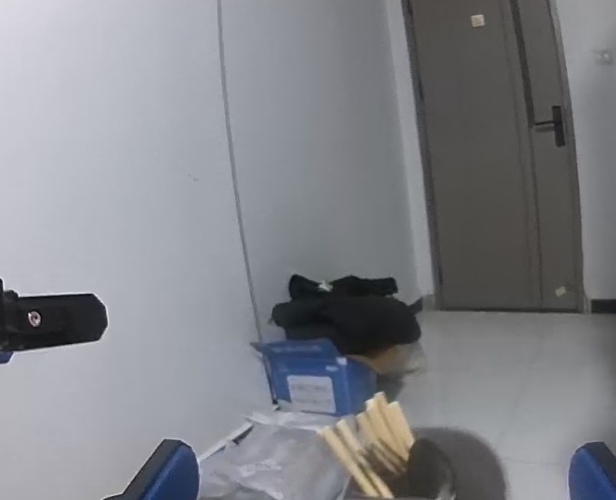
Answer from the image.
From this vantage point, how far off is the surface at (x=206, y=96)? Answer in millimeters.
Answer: Estimated at 1410 millimeters.
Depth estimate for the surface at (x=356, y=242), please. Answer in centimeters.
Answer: 214.7 centimeters from the camera.
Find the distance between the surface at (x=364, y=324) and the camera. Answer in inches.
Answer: Close to 56.2 inches.
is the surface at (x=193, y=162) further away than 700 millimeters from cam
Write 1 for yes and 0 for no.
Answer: 1
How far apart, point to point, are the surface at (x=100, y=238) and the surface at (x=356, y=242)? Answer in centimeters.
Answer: Looks like 127.1 centimeters.
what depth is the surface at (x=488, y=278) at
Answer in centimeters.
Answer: The surface at (x=488, y=278) sits about 255.9 centimeters away.
